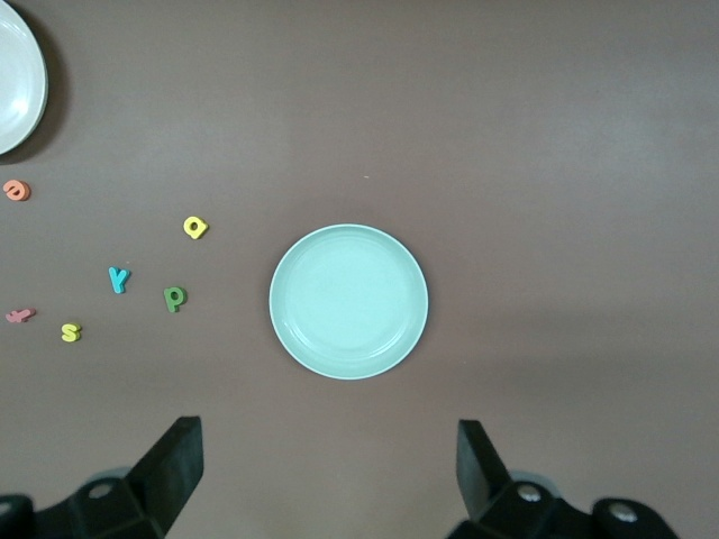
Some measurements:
what depth is the surface at x=143, y=124 at
(Unit: metres) Round it. Just the number.
Answer: 0.54
Tell me how far it is between the surface at x=73, y=268 and the surface at x=142, y=522. (Unit: metres) Round it. Just the number.
Answer: 0.59
How far apart are the surface at x=379, y=314 and the surface at x=120, y=82 in real space, point to point? (Unit: metres) Round it. Just the number.
Answer: 0.44
depth of the surface at x=379, y=314
(Unit: metres) Round it. Just the number.
Answer: 0.57
Tell me the distance between the camera and the surface at x=120, y=82. (Unit: metres) Round it. Just the number.
Answer: 0.53
Is the surface at x=412, y=389 or is the surface at x=142, y=522 the farther one from the camera?
Answer: surface at x=412, y=389
Please give distance of the surface at x=412, y=389 from the surface at x=143, y=124. (Unit: metres) Round it. Just the number.
Answer: 0.49
